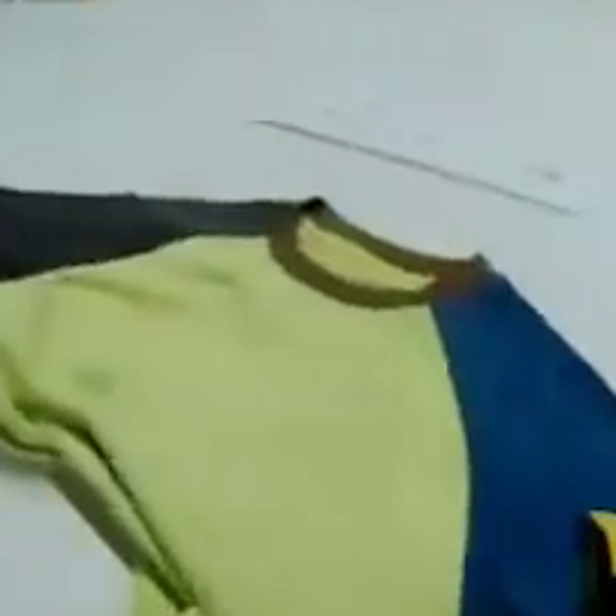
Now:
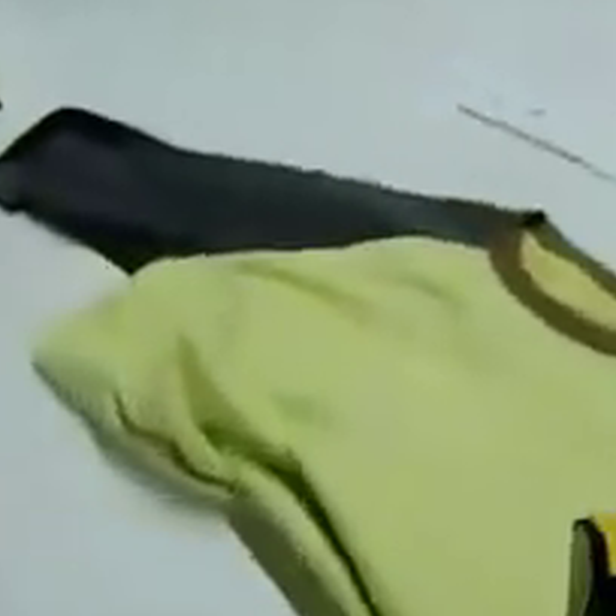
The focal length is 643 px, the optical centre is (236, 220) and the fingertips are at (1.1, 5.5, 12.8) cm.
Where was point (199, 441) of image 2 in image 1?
[17, 418]
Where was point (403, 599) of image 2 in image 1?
[177, 517]
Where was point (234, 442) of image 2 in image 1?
[44, 415]
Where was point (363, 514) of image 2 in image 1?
[144, 456]
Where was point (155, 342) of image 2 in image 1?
out of view
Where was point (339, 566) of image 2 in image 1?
[124, 499]
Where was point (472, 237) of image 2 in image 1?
[255, 229]
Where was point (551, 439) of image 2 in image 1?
[321, 387]
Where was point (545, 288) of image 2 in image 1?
[317, 261]
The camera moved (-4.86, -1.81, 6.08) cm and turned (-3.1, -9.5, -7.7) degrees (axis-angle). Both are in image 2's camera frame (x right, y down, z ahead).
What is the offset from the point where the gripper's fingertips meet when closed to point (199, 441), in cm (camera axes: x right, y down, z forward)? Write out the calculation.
Match in image 1: (17, 418)
Lens distortion: noticeable, but triangulation still works here
Corrected for the turn = (17, 418) rotated by (3.1, 9.5, 7.7) degrees = (112, 351)
Parallax in y = 351 - 441 = -90 px
Pixels from centre = 351 - 220 = 131 px
Depth = (focal length * move down - pixels from centre * move ahead) / parallax = (643 * (-1.81) - 131 * 6.08) / (-90) = (-1163.83 - 796.48) / (-90) = -1960.31 / (-90) = 21.8 cm
Right of the camera ≈ -1.3 cm
Down from the camera ≈ 7.8 cm
Offset = (right, down, depth) - fingertips = (-1.3, 7.8, 21.8) - (1.1, 5.5, 12.8) = (-2.4, 2.3, 9.0) cm
Would the fingertips close on that exact spot? no
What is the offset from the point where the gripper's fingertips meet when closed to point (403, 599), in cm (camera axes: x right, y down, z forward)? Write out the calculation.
Match in image 1: (177, 517)
Lens distortion: too large to triangulate
Depth ≈ 16.6 cm
Right of the camera ≈ 5.1 cm
Down from the camera ≈ 11.5 cm
Offset = (right, down, depth) - fingertips = (5.1, 11.5, 16.6) - (1.1, 5.5, 12.8) = (4.0, 6.0, 3.8) cm
Would the fingertips close on that exact spot? no
